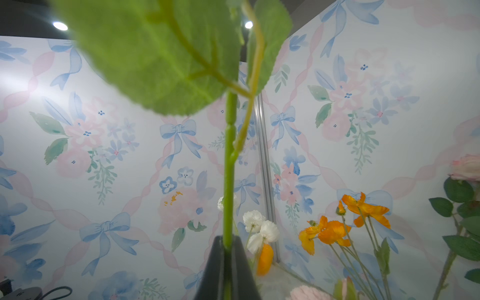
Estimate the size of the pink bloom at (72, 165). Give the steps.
Real span ≈ 8.7 cm
Edges: (71, 177), (75, 148)
Apparent span = √((75 − 71)² + (177 − 148)²) = 29 px
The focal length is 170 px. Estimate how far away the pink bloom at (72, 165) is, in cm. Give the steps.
Depth = focal length × real span ÷ apparent span = 170 × 8.7 ÷ 29 = 51.0 cm
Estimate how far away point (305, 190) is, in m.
0.677
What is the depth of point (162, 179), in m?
0.635
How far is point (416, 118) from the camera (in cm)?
38.9
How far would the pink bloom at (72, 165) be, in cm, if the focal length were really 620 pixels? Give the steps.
Depth = focal length × real span ÷ apparent span = 620 × 8.7 ÷ 29 = 186.0 cm
